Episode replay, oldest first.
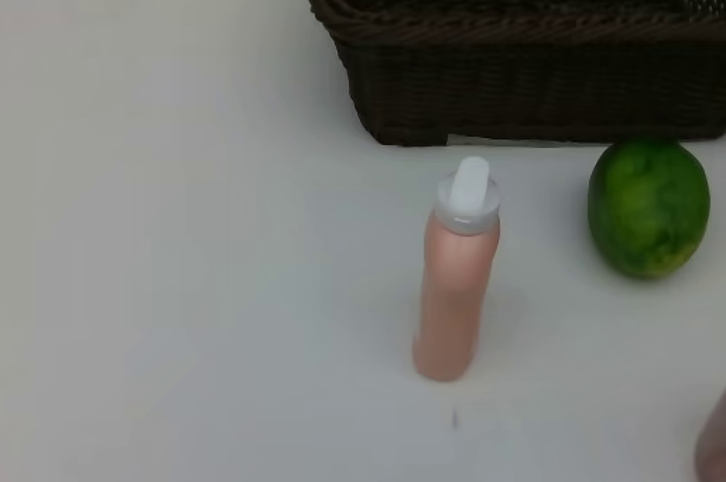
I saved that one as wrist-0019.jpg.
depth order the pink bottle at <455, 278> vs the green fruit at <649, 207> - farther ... green fruit
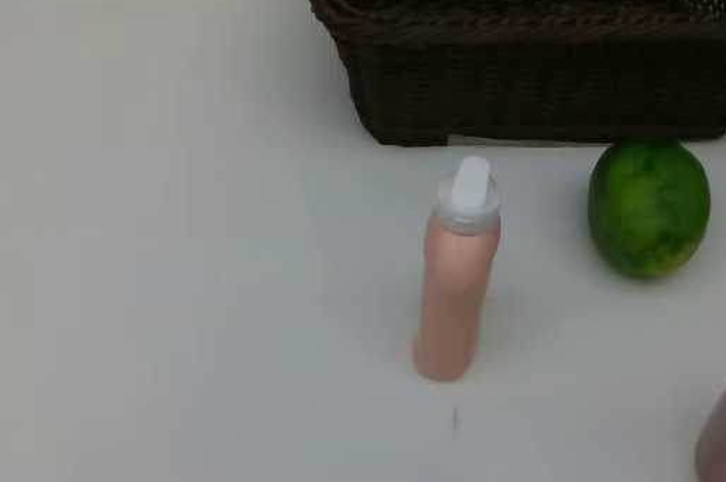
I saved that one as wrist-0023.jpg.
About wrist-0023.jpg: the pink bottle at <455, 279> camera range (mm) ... 368
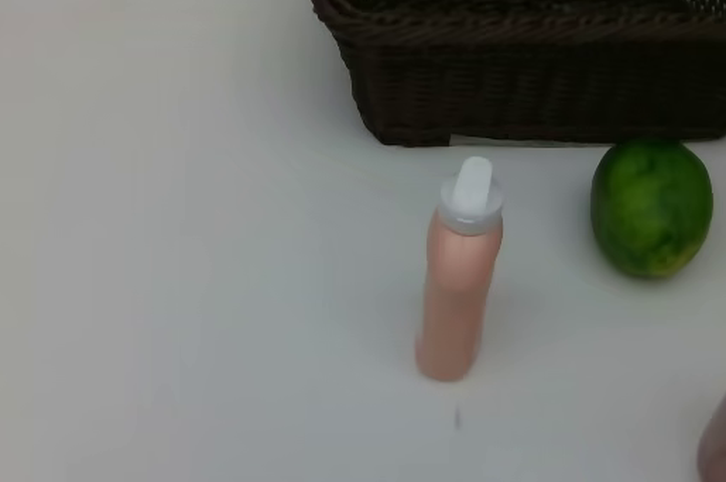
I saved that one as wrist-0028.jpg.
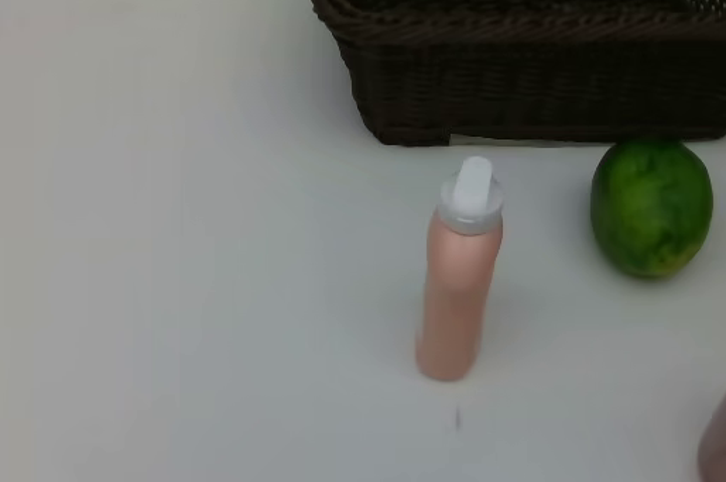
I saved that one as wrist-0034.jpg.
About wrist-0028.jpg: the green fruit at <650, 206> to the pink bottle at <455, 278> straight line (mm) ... 135
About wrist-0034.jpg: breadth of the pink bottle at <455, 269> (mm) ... 29
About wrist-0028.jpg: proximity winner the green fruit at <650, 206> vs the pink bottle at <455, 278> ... pink bottle
